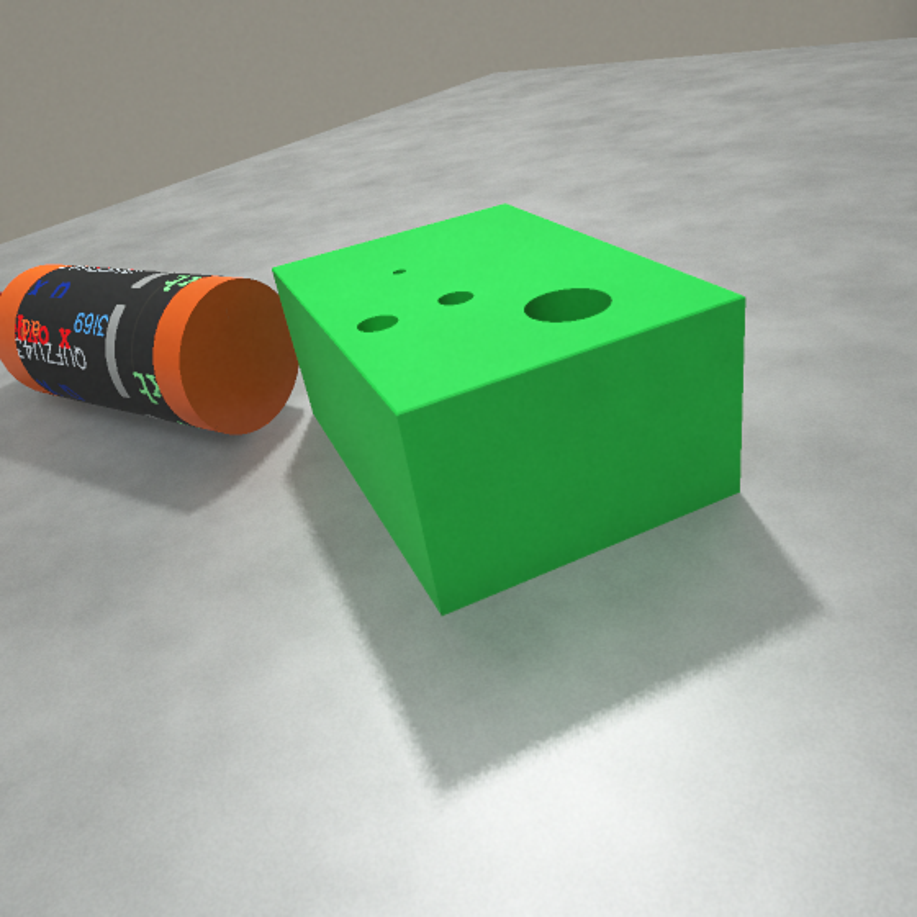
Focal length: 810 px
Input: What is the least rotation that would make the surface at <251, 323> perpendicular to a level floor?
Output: 0°
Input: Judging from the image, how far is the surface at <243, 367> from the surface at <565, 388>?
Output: 16 cm
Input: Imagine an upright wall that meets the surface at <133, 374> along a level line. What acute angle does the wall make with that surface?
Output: 8°
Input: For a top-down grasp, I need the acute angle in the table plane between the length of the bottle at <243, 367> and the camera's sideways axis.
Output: 32°
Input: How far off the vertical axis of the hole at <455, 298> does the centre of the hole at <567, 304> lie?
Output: 4 cm
